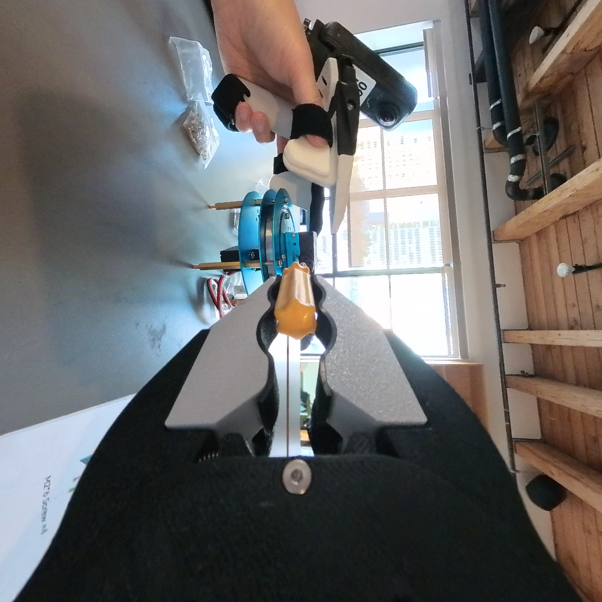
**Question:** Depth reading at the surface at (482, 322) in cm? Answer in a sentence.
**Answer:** The camera is 307.4 centimeters from the surface at (482, 322).

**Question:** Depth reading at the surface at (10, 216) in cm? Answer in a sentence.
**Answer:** The camera is 9.8 centimeters from the surface at (10, 216).

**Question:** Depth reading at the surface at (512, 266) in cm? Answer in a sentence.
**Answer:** The camera is 308.3 centimeters from the surface at (512, 266).

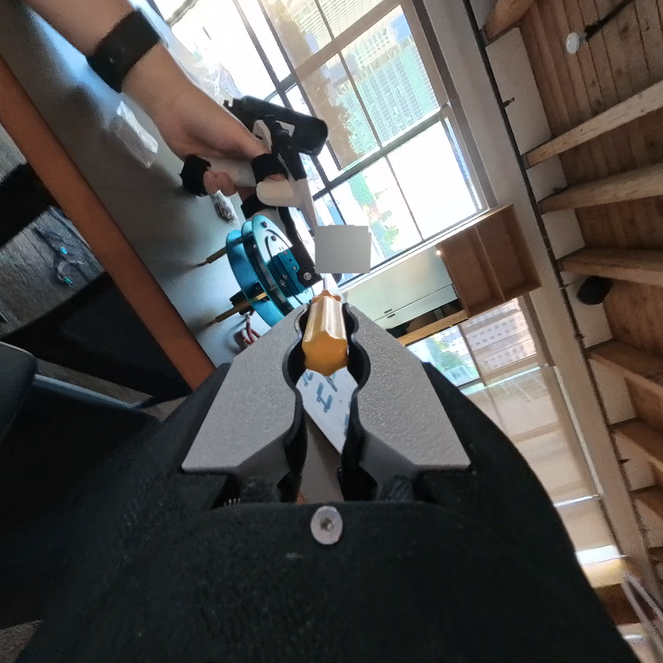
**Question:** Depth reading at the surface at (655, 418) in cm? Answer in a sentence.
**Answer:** The camera is 335.0 centimeters from the surface at (655, 418).

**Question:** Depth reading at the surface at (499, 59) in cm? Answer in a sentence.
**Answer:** The camera is 273.6 centimeters from the surface at (499, 59).

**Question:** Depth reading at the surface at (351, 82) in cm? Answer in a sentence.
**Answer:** The camera is 318.8 centimeters from the surface at (351, 82).

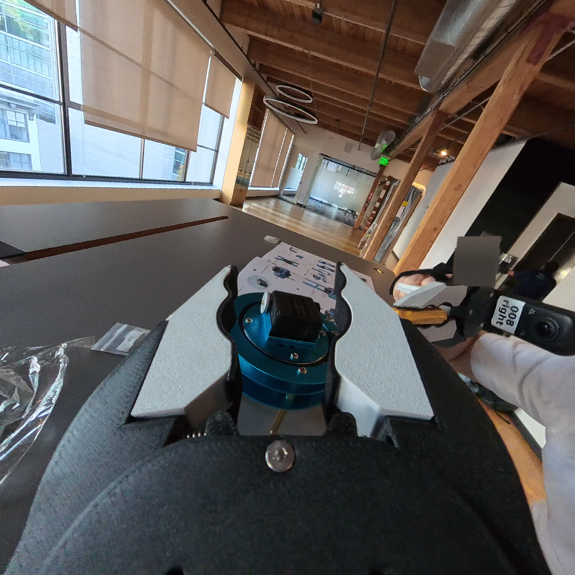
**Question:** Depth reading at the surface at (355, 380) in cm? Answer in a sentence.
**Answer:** The camera is 6.9 centimeters from the surface at (355, 380).

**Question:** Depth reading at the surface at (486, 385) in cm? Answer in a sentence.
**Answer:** The camera is 39.0 centimeters from the surface at (486, 385).

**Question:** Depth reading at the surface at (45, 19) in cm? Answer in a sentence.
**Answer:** The camera is 240.8 centimeters from the surface at (45, 19).

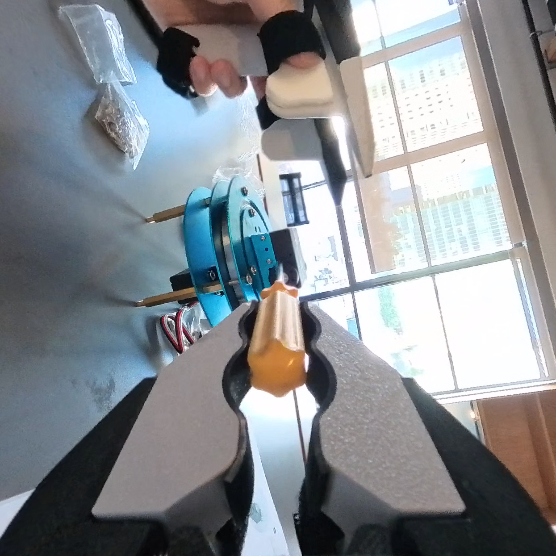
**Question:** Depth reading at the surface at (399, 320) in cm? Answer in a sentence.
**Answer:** The camera is 354.6 centimeters from the surface at (399, 320).

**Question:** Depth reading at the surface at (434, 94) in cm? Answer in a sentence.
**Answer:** The camera is 400.4 centimeters from the surface at (434, 94).

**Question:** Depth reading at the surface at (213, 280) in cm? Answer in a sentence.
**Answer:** The camera is 22.8 centimeters from the surface at (213, 280).

